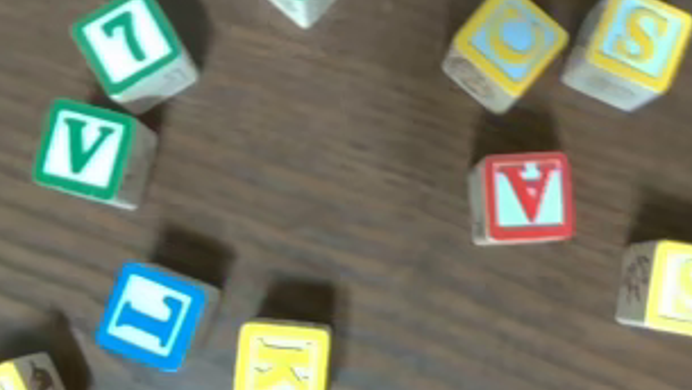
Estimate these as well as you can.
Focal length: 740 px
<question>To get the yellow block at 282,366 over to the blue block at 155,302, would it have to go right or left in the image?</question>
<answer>Left</answer>
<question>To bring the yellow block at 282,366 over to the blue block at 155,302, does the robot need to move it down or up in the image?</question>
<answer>Up</answer>
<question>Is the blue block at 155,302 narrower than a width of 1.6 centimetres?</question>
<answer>No</answer>
